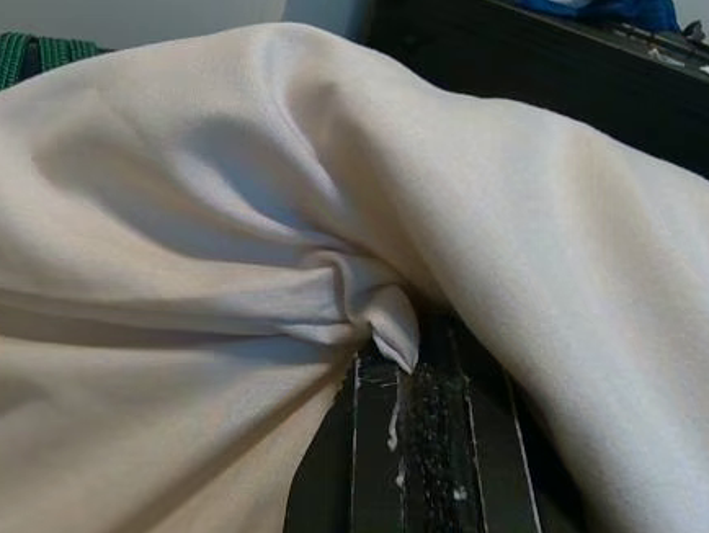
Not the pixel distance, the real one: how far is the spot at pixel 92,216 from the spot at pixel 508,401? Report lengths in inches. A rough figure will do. They're about 3 in apart.
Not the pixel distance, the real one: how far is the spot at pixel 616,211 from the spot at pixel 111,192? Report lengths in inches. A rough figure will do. They're about 3 in apart.
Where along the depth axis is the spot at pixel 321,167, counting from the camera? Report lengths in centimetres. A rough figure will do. Somewhere near 10 cm.
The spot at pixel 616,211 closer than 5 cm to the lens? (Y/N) N
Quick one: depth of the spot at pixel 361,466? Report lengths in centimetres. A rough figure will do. It's about 7 cm away.
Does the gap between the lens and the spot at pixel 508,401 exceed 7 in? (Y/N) N
